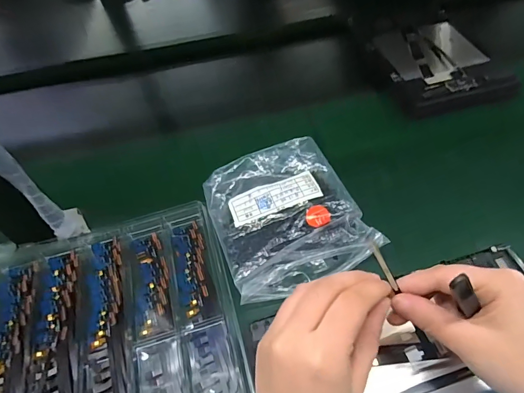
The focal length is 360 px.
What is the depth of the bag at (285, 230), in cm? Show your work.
Edge pixels: (240, 301), (387, 237)
Actual size ~ 16.4 cm
Size in the image = sqrt((387 - 240)**2 + (301 - 237)**2) = 160 px
Depth = focal length * actual size / size in the image = 360 * 16.4 / 160 = 36.9 cm
